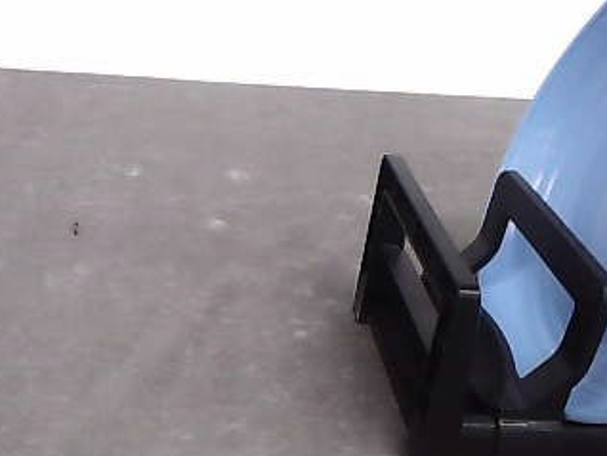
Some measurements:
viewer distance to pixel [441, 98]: 0.763 m.
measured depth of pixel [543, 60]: 0.765 m.
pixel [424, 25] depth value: 0.739 m.
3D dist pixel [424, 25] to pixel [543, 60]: 0.108 m.
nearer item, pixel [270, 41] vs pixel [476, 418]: Pixel [476, 418].
